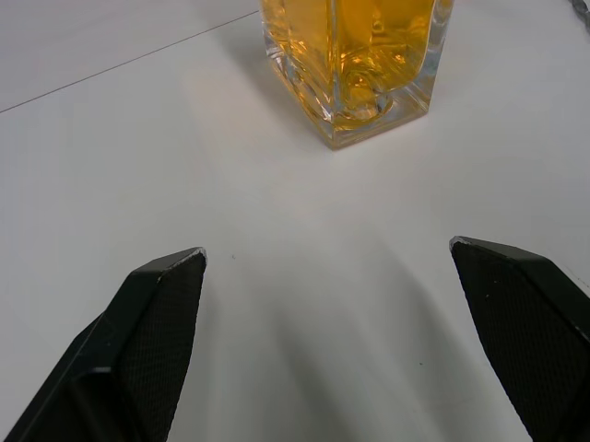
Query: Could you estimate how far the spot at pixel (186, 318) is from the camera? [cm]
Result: 8.6 centimetres.
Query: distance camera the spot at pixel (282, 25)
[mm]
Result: 163 millimetres.
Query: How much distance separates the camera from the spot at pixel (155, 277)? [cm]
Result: 7.3 centimetres.
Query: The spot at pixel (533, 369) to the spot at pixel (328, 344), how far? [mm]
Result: 60 millimetres.
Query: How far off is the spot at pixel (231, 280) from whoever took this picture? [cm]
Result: 13.1 centimetres.
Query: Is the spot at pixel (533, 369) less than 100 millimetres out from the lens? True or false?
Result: True.
